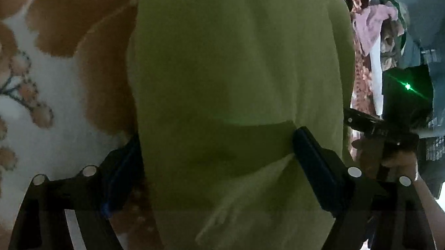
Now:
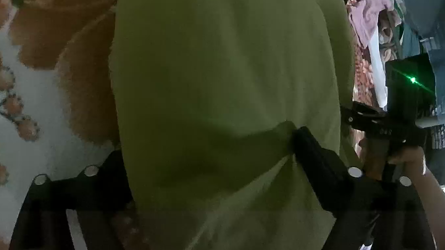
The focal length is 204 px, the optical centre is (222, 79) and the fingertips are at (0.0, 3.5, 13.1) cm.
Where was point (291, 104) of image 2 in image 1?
[300, 104]
